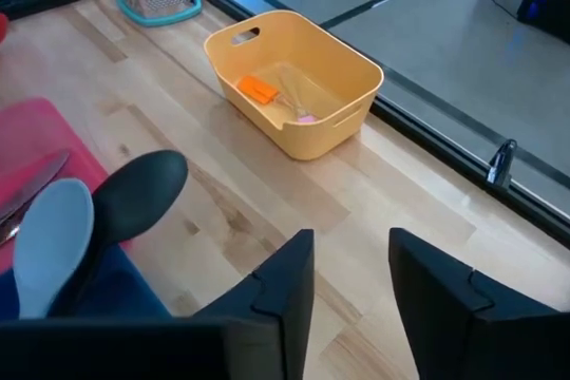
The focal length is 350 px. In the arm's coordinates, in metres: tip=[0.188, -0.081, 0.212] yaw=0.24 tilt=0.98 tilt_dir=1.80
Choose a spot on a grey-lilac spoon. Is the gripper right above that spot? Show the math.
Grey-lilac spoon: pixel (53, 243)
Going straight down, the gripper lands at: (334, 366)
Gap right in the image ~ -0.213 m
Gap up in the image ~ 0.068 m
Image right, in the arm's axes = (cos(yaw), sin(yaw)) = (cos(0.24), sin(0.24)) = (0.971, 0.238)
Image up, in the arm's axes = (-sin(yaw), cos(yaw)) = (-0.238, 0.971)
Move = gap right * image right + gap up * image up = -0.213 * (0.971, 0.238) + 0.068 * (-0.238, 0.971) = (-0.223, 0.015) m
New position = tip + move = (0.188, -0.081) + (-0.223, 0.015) = (-0.035, -0.066) m
Length of the move = sqrt((-0.223)**2 + 0.015**2) = 0.224 m
Lined up (within 0.02 m)? 0.224 >= 0.02, so no
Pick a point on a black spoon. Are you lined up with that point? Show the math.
Black spoon: pixel (138, 195)
Going straight down, the gripper lands at: (334, 366)
Gap right in the image ~ -0.163 m
Gap up in the image ~ 0.112 m
Image right, in the arm's axes = (cos(yaw), sin(yaw)) = (cos(0.24), sin(0.24)) = (0.971, 0.238)
Image up, in the arm's axes = (-sin(yaw), cos(yaw)) = (-0.238, 0.971)
Move = gap right * image right + gap up * image up = -0.163 * (0.971, 0.238) + 0.112 * (-0.238, 0.971) = (-0.185, 0.070) m
New position = tip + move = (0.188, -0.081) + (-0.185, 0.070) = (0.003, -0.011) m
Length of the move = sqrt((-0.185)**2 + 0.070**2) = 0.198 m
Lined up (within 0.02 m)? 0.198 >= 0.02, so no
